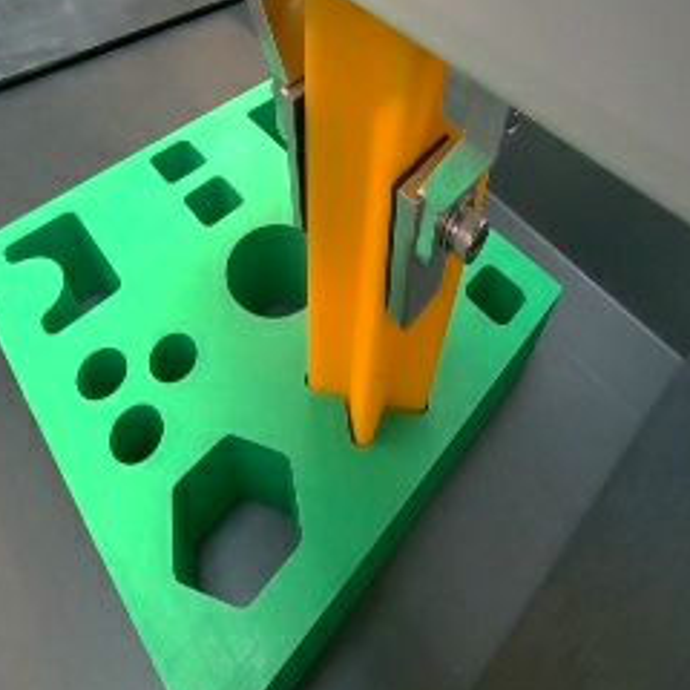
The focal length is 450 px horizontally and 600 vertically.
### The spot at pixel (378, 464): less than 45cm from camera?
yes

### The spot at pixel (334, 366): less than 7.8cm from camera?
no

### The spot at pixel (38, 461): less than 10cm from camera?
no

### The spot at pixel (127, 504): less than 10cm from camera?
no

### The spot at pixel (130, 349): less than 10cm from camera?
no

### The spot at pixel (217, 518): less than 40cm from camera?
yes

### Can you measure the spot at pixel (501, 283) to the spot at pixel (38, 461)?
~25.9cm

### Would you say the spot at pixel (501, 283) lies more than 10cm from where the camera is?
yes

